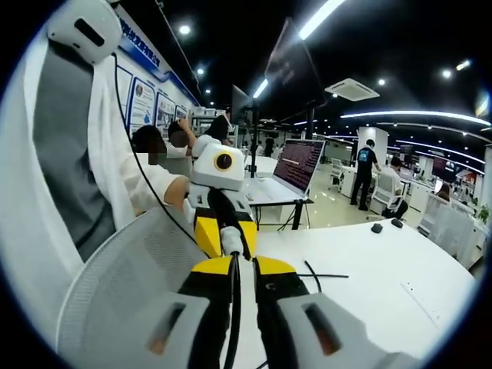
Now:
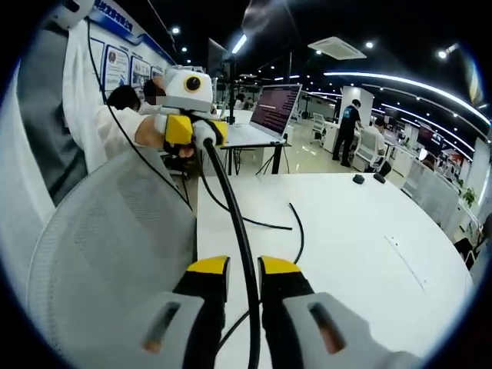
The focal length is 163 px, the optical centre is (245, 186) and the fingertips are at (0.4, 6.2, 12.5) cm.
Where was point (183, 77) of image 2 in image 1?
[214, 153]
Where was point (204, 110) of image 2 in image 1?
[234, 188]
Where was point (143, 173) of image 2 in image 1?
[170, 230]
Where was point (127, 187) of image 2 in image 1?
[154, 243]
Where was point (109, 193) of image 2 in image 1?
[137, 249]
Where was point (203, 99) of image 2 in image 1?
[233, 177]
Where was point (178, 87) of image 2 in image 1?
[209, 164]
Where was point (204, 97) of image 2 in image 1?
[234, 175]
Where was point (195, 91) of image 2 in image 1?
[226, 170]
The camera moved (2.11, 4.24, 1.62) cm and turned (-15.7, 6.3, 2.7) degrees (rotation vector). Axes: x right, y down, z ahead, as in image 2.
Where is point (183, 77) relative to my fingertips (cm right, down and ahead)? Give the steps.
In image 1: (214, 153)
Lens distortion: too large to triangulate
Estimated depth: about 18.3 cm
Right of the camera: about -9.0 cm
Down from the camera: about -15.7 cm
From the fingertips = (right, down, depth) - fingertips = (-9.0, -15.7, 18.3) - (0.4, 6.2, 12.5) = (-9.4, -21.9, 5.8) cm
Between the fingers? no
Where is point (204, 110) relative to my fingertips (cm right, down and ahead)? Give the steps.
In image 1: (234, 188)
Lens distortion: too large to triangulate
Estimated depth: about 21.8 cm
Right of the camera: about -6.2 cm
Down from the camera: about -11.3 cm
From the fingertips = (right, down, depth) - fingertips = (-6.2, -11.3, 21.8) - (0.4, 6.2, 12.5) = (-6.6, -17.5, 9.3) cm
Between the fingers? no
